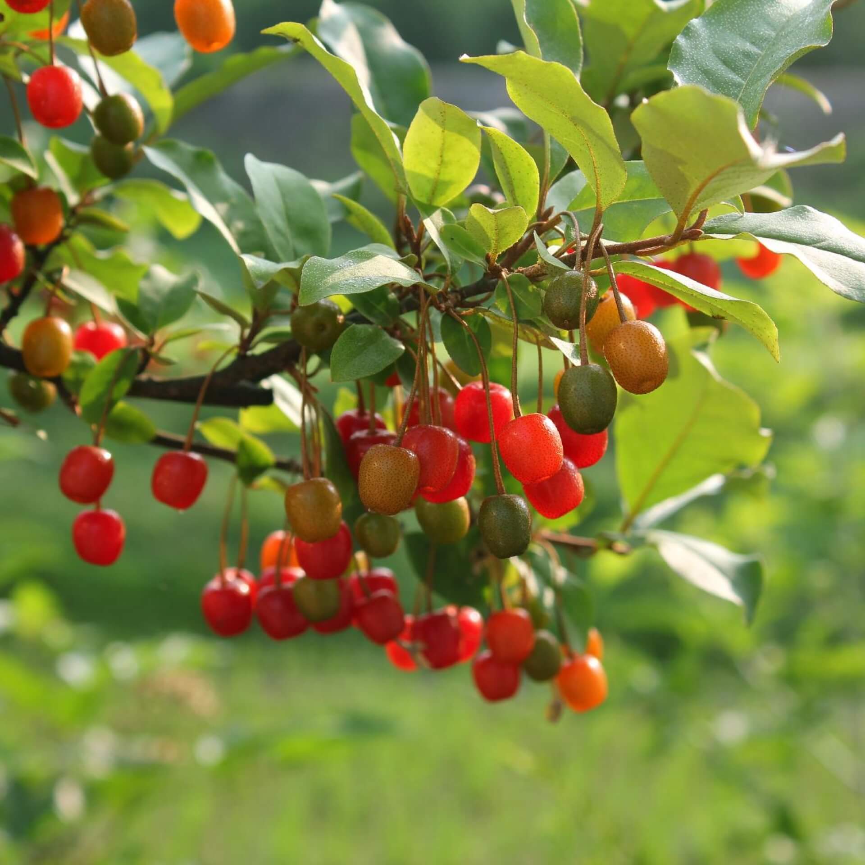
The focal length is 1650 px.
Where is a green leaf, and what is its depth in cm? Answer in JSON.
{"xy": [710, 150], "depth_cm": 29.8}
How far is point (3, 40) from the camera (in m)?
0.44
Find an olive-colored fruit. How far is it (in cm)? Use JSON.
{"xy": [638, 357], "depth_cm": 32.3}
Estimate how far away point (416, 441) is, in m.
0.36
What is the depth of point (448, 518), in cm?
39.8
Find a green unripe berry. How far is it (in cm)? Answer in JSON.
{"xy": [587, 398], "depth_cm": 32.9}
